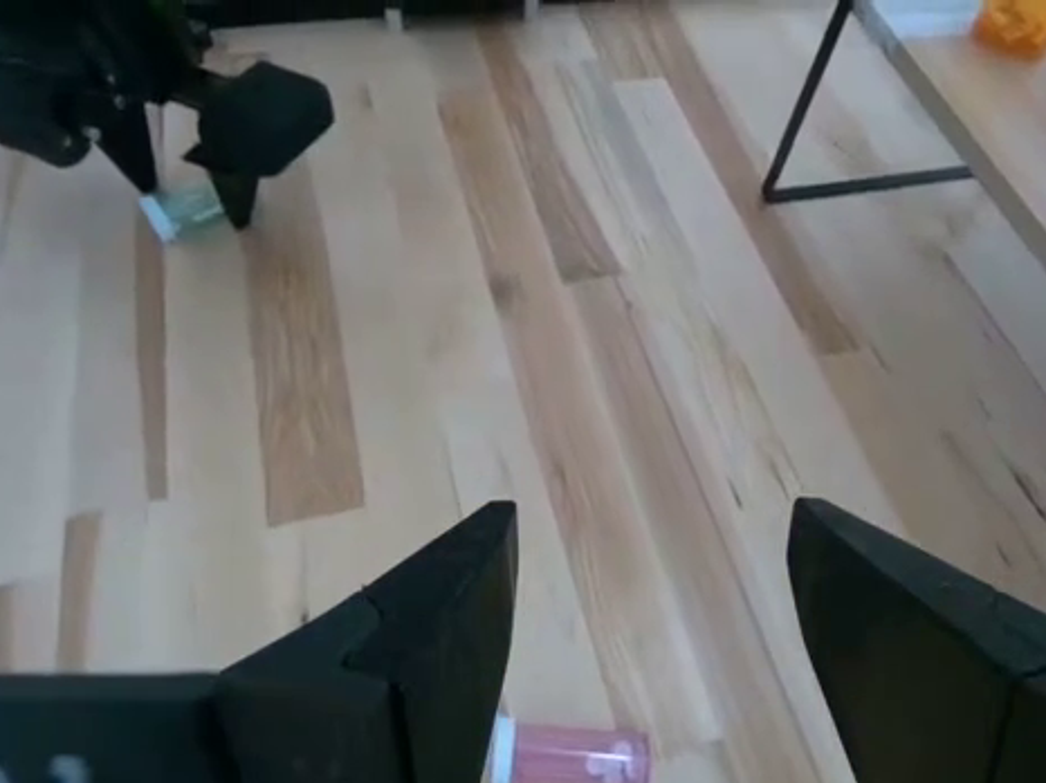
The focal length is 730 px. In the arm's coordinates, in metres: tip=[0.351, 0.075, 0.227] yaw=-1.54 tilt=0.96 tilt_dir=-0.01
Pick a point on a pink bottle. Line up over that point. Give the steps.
Pink bottle: pixel (546, 759)
Spot straight below the gripper: (587, 764)
Error right in the image ≈ -0.017 m
Error up in the image ≈ 0.003 m
Image right, in the arm's axes = (cos(yaw), sin(yaw)) = (cos(-1.54), sin(-1.54)) = (0.031, -1.000)
Image up, in the arm's axes = (-sin(yaw), cos(yaw)) = (1.000, 0.031)
Move = error right × image right + error up × image up = -0.017 × (0.031, -1.000) + 0.003 × (1.000, 0.031) = (0.002, 0.017) m
New position = tip + move = (0.351, 0.075) + (0.002, 0.017) = (0.353, 0.092) m
Distance to move = √(0.002² + 0.017²) = 0.017 m
Lined up to begin with (within 0.02 m)? 0.017 < 0.02, so yes
